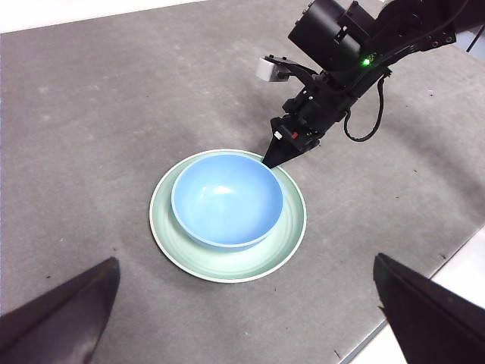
Not the length, the width: how wide is the blue bowl? Answer in cm.
about 14.3cm
camera to the green plate distance pls
Answer in cm.
about 41.0cm
